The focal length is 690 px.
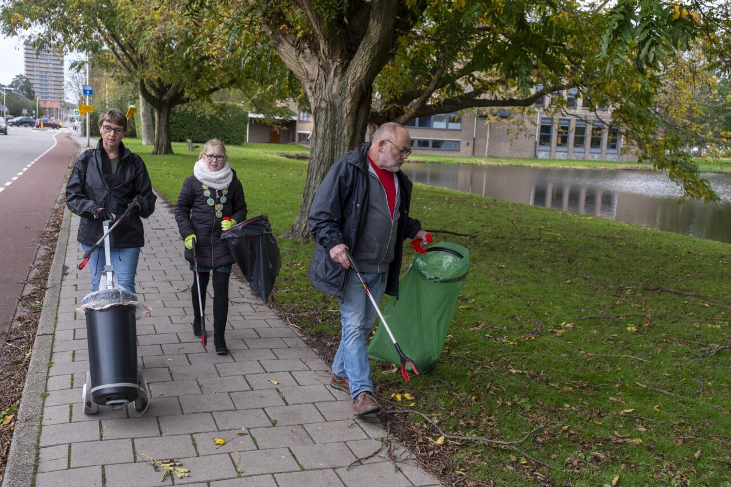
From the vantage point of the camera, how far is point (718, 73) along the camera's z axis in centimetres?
975

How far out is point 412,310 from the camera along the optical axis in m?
4.84

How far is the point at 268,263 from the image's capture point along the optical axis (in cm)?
523

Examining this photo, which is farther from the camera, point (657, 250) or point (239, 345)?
point (657, 250)

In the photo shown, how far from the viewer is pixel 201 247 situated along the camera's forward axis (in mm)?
5305

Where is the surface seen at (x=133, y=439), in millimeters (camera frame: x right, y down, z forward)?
(-1295, 1096, 3887)

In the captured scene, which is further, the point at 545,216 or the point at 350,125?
the point at 545,216

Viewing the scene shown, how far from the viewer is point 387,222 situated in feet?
14.5

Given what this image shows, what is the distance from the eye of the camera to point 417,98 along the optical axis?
14641 millimetres

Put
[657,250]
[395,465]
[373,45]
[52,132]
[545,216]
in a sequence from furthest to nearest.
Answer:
[52,132] → [545,216] → [657,250] → [373,45] → [395,465]

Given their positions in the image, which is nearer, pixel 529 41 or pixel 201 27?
pixel 529 41

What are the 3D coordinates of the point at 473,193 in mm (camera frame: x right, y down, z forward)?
(4096, -1902, 26297)

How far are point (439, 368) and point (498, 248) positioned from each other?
20.4 feet

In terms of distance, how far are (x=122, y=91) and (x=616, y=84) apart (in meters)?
49.3

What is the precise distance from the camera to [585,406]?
4.64 meters

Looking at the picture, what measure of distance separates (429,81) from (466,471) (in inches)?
444

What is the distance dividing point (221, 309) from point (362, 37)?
5.55m

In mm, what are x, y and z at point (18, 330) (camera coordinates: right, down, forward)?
(-3027, 757, 6062)

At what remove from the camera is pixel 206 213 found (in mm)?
5289

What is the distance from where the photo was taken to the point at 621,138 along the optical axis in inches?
503

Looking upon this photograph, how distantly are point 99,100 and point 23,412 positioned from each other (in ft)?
235

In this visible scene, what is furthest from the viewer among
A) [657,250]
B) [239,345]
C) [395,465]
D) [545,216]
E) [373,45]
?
[545,216]

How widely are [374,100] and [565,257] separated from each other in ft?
21.4
